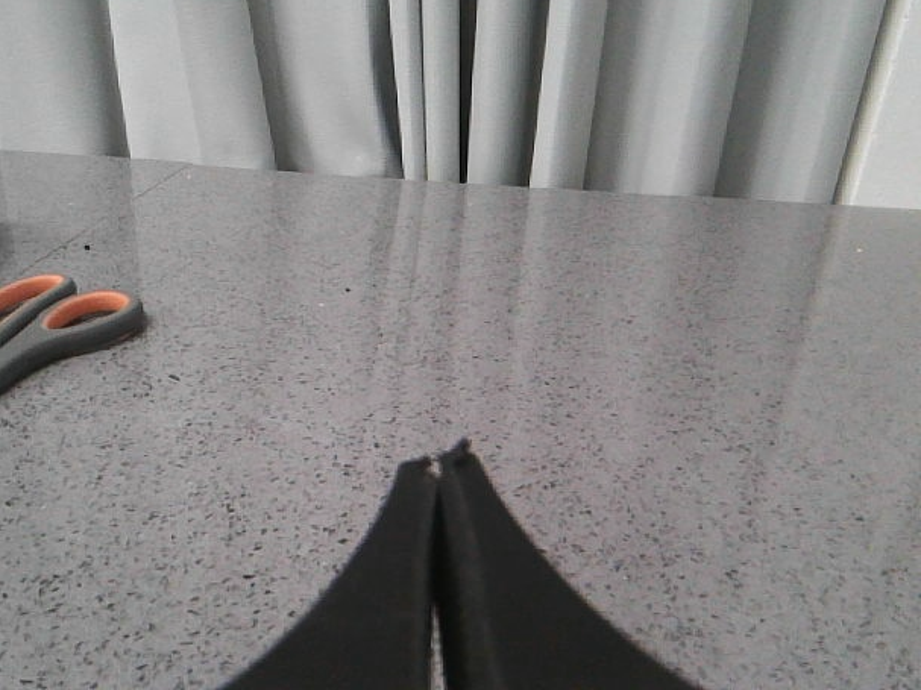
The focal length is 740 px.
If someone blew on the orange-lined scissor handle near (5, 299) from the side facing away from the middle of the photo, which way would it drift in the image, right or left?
right
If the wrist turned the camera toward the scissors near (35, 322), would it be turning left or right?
left
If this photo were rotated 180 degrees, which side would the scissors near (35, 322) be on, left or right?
right
